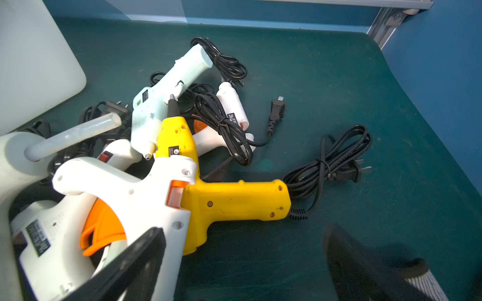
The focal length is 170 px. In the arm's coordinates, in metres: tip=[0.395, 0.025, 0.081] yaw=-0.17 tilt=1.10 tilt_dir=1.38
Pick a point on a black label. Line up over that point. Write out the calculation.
Black label: at (41, 238)
Where the gripper would land: (238, 252)
Offset right in the picture ≈ -0.140 m
Offset up in the picture ≈ 0.002 m
Picture right, in the arm's axes = (cos(yaw), sin(yaw)) = (cos(-0.17), sin(-0.17)) = (0.986, -0.169)
Picture up, in the arm's axes = (-sin(yaw), cos(yaw)) = (0.169, 0.986)
Move = offset right · picture right + offset up · picture up = -0.140 · (0.986, -0.169) + 0.002 · (0.169, 0.986) = (-0.138, 0.026) m
Goal = tip + move = (0.395, 0.025) + (-0.138, 0.026) = (0.257, 0.051) m
Distance to move = √((-0.138)² + 0.026²) = 0.140 m
Lined up to begin with (within 0.02 m)? 0.140 ≥ 0.02, so no
